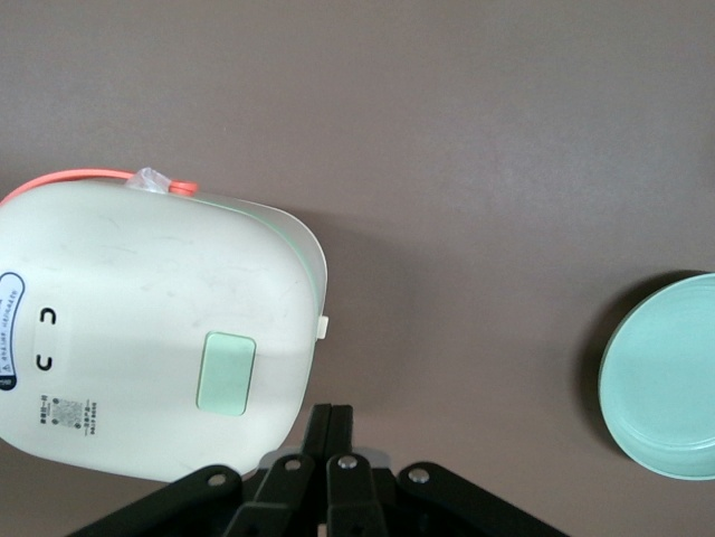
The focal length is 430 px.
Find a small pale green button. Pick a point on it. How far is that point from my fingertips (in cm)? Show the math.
Where the fingertips would meet: at (335, 417), depth ≈ 15.5 cm
Small pale green button: at (227, 364), depth ≈ 21.7 cm
Forward = object depth - fingertip depth = 21.7 - 15.5 = 6.2 cm
Right of the fingertips ≈ -5.9 cm
Down from the fingertips ≈ -0.5 cm
Distance = √(forward² + right² + down²) = √(6.2² + (-5.9)² + (-0.5)²) = 8.6 cm
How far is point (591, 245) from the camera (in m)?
0.392
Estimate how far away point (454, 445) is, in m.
0.424
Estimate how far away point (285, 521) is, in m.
0.085
